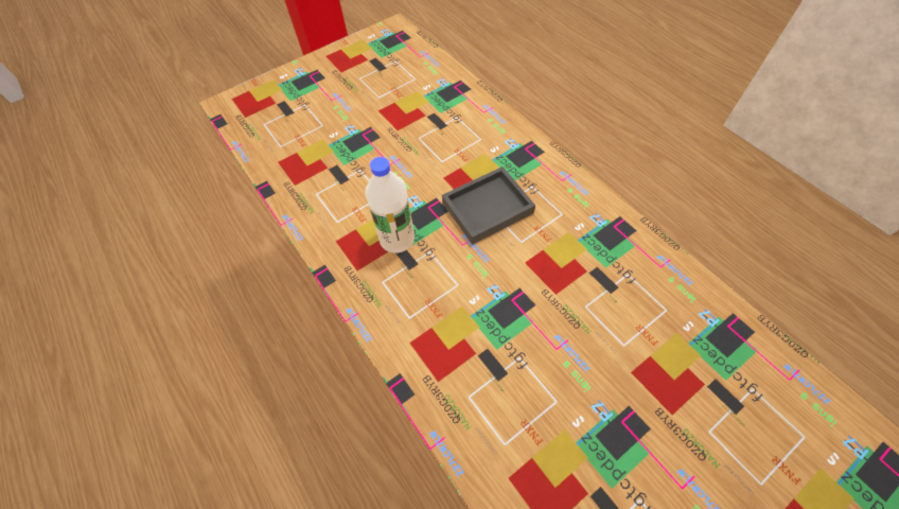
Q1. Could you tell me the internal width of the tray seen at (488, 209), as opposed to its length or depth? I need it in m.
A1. 0.100

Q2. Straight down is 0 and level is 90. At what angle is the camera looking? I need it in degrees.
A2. 31

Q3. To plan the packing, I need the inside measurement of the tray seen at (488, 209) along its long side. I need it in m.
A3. 0.128

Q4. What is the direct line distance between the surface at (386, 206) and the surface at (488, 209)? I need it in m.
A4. 0.243

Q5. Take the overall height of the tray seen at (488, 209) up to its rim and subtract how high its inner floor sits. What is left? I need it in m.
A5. 0.018

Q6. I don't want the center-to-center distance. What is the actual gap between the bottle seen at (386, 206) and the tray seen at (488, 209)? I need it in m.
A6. 0.083

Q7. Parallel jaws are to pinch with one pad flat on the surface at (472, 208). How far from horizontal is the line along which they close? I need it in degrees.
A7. 90

